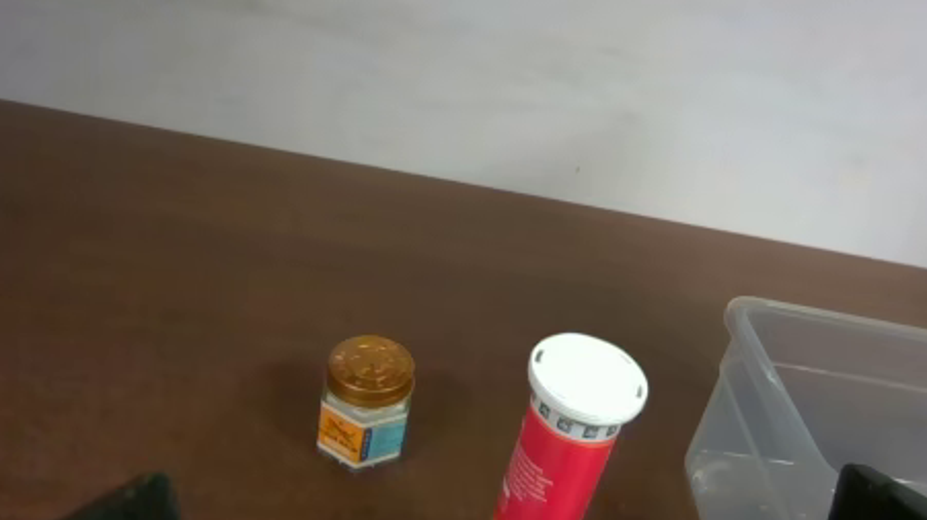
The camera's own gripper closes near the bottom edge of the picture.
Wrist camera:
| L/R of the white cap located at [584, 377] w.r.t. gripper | right |
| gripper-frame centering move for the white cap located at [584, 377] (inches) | right 0.8; down 1.3 |
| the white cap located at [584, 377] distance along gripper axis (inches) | 3.1 |
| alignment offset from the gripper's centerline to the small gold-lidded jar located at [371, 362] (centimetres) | left 6.2; down 9.8 |
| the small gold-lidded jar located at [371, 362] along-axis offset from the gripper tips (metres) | 0.180 |
